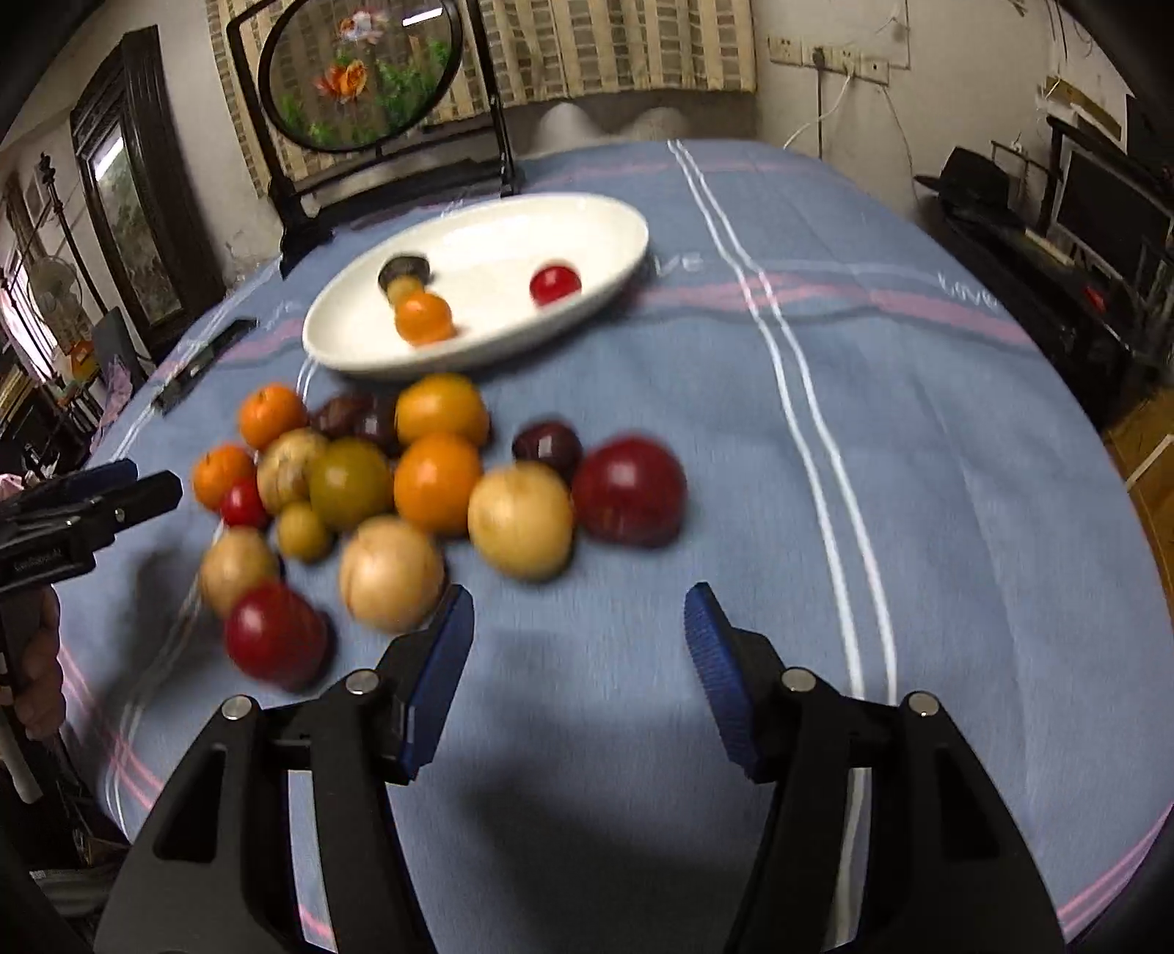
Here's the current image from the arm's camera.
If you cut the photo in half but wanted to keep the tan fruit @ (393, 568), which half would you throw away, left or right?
Right

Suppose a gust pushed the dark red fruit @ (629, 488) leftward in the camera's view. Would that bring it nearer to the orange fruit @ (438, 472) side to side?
Yes

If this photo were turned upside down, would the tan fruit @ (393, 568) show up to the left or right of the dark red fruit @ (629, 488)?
Right

